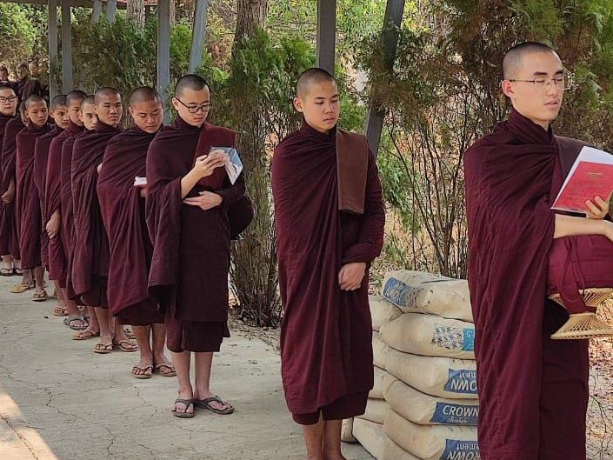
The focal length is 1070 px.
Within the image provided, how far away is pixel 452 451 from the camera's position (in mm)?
4590

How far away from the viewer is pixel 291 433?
554cm

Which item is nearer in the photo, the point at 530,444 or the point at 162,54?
the point at 530,444

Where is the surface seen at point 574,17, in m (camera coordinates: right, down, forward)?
(1.29, -1.02, 5.12)

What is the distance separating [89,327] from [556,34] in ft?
14.0

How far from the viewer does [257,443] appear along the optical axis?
17.6 feet

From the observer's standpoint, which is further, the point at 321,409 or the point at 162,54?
the point at 162,54

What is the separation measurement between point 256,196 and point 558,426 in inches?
200

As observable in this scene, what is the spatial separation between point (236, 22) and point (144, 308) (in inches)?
257

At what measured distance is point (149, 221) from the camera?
19.5 ft

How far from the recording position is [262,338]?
7950 millimetres

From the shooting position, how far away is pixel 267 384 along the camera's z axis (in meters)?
6.52

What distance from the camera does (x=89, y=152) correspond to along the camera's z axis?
733cm

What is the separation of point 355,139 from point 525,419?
1.75m

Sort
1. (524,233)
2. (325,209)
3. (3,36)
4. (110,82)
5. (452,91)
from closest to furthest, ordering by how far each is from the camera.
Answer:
(524,233), (325,209), (452,91), (110,82), (3,36)

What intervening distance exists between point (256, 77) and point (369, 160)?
127 inches

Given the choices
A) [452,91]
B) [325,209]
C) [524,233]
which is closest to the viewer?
[524,233]

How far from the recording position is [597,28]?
5.06 metres

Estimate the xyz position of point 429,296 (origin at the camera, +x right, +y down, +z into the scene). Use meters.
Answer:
(0.53, 0.29, 4.64)

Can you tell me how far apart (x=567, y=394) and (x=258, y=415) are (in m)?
2.74

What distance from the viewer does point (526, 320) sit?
3328 mm

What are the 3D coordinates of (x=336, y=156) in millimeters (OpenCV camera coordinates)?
(129, -321, 4634)

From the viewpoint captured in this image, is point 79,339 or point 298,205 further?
point 79,339
